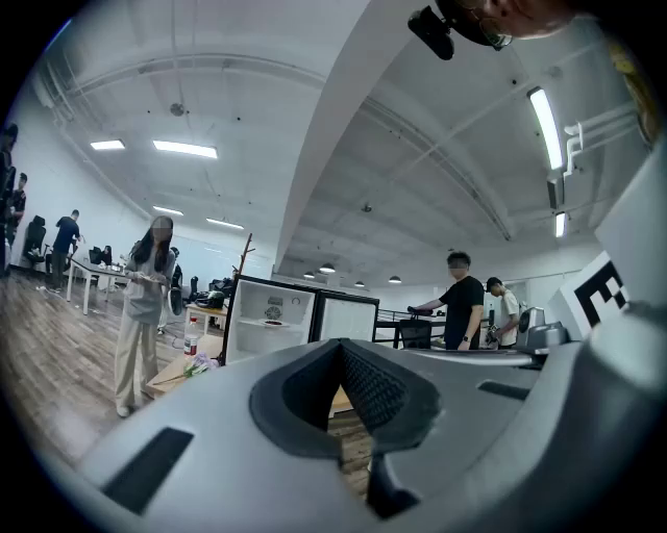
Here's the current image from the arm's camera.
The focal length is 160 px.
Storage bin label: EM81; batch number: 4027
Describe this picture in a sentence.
A fisheye view from a gripper shows a large white room with a wooden-look floor, several people standing around, and a small open fridge in the middle.
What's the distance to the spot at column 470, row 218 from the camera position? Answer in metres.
3.18
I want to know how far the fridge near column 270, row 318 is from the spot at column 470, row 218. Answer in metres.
4.69
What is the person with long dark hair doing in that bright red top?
The top isn't red; it's a pale colour, and the person is standing with their hands held in front of them.
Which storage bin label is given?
EM81
